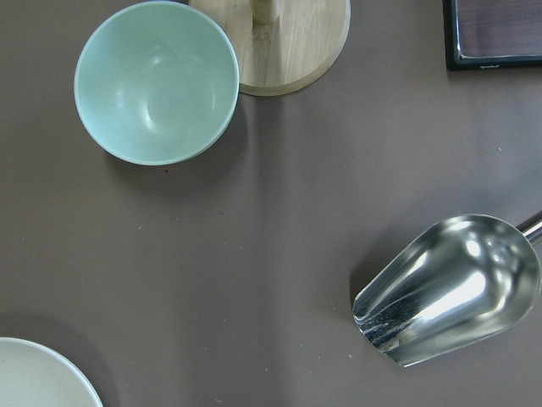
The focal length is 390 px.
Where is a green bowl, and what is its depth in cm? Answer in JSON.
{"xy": [157, 82], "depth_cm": 35.9}
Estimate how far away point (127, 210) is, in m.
0.366
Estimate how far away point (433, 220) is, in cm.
34.6
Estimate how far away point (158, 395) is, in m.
0.353
